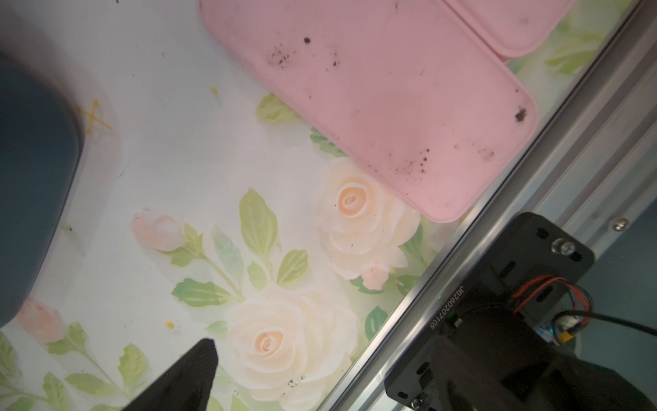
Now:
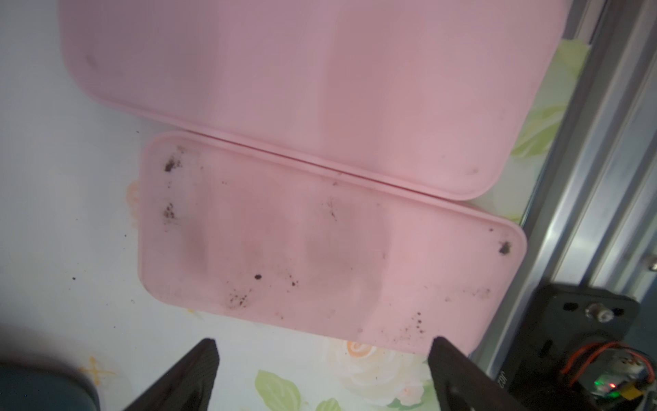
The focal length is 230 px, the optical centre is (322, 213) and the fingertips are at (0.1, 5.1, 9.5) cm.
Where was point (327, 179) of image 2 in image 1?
out of view
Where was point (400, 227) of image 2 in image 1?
[446, 50]
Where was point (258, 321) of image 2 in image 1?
[287, 93]
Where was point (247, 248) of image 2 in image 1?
[310, 6]
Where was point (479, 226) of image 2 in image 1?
[508, 84]
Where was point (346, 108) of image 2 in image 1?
out of view
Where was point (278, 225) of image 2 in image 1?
out of view
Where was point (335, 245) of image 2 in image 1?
[386, 38]
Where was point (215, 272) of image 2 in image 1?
[272, 16]
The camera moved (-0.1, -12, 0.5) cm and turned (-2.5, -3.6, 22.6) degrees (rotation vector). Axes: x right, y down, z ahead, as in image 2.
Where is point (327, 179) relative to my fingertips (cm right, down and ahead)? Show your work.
Same point in image 1: out of view, so can't triangulate
Depth ≈ 10.7 cm
Right of the camera = (x − centre x) × depth ÷ focal length = (327 − 322) × 10.7 ÷ 230 = 0.2 cm
Down from the camera = (y − centre y) × depth ÷ focal length = (179 − 213) × 10.7 ÷ 230 = -1.6 cm
From the fingertips = (right, down, depth) − fingertips = (0.2, -1.6, 10.7) − (0.1, 5.1, 9.5) = (0.1, -6.7, 1.2) cm
Between the fingers? no
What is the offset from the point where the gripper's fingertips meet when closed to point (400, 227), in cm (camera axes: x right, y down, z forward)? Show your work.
Same point in image 1: (446, 50)
Lens distortion: small
Corrected for the turn = (446, 50) rotated by (2.5, 3.6, -22.6) degrees = (390, -11)
Disparity in y = -11 − 227 = -238 px
Pixels from centre = -11 − 213 = -224 px
Depth = (focal length × move down − pixels from centre × move ahead) ÷ disparity = (230 × (-12) − (-224) × 0.5) ÷ (-238) = (-2760 − (-112)) ÷ (-238) = -2648 ÷ (-238) = 11.1 cm
Right of the camera = (x − centre x) × depth ÷ focal length = (400 − 322) × 11.1 ÷ 230 = 3.8 cm
Down from the camera = (y − centre y) × depth ÷ focal length = (227 − 213) × 11.1 ÷ 230 = 0.7 cm
From the fingertips = (right, down, depth) − fingertips = (3.8, 0.7, 11.1) − (0.1, 5.1, 9.5) = (3.7, -4.4, 1.6) cm
Between the fingers? no
